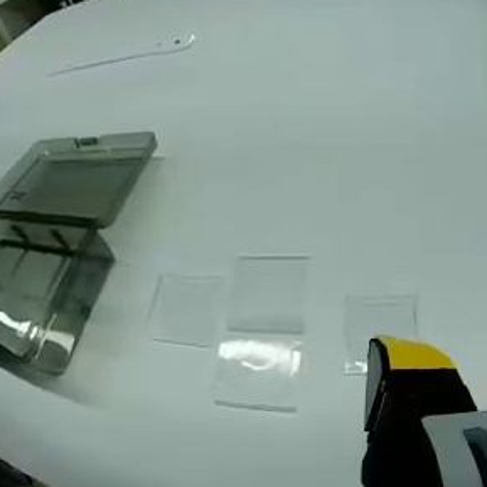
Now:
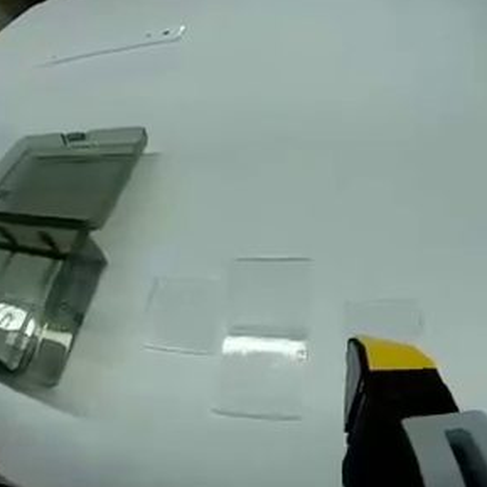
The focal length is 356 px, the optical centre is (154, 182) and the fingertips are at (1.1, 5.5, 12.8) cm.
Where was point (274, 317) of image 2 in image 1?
[275, 312]
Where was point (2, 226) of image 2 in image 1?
[16, 225]
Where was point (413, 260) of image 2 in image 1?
[413, 258]
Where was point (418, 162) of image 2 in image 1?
[419, 165]
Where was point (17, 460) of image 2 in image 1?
[24, 448]
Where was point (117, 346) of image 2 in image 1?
[123, 338]
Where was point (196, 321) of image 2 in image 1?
[199, 315]
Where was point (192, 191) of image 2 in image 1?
[198, 192]
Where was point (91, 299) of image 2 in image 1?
[99, 293]
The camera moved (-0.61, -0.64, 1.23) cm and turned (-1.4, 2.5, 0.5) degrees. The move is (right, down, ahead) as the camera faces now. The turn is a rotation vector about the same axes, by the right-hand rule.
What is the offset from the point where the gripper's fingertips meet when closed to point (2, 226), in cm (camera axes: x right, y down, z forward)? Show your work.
In image 1: (16, 225)
Lens distortion: too large to triangulate
Estimated depth ≈ 29.9 cm
Right of the camera ≈ -13.7 cm
Down from the camera ≈ 4.0 cm
From the fingertips = (right, down, depth) - fingertips = (-13.7, 4.0, 29.9) - (1.1, 5.5, 12.8) = (-14.8, -1.5, 17.1) cm
Between the fingers? no
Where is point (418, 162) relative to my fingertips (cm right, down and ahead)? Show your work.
In image 1: (419, 165)
Lens distortion: significant, but it mostly cancels in the depth
With the camera's turn undone = (419, 165) rotated by (1.4, -2.5, -0.5) degrees = (396, 155)
Disparity in x = 396 - 418 = -22 px
Pixels from centre = 396 - 154 = 242 px
Depth = (focal length * move right - pixels from centre * move ahead) / disparity = (356 * (-0.61) - 242 * 1.23) / (-22) = (-217.16 - 297.66) / (-22) = -514.82 / (-22) = 23.4 cm
Right of the camera ≈ 21.8 cm
Down from the camera ≈ -1.6 cm
From the fingertips = (right, down, depth) - fingertips = (21.8, -1.6, 23.4) - (1.1, 5.5, 12.8) = (20.7, -7.1, 10.6) cm
Between the fingers? no
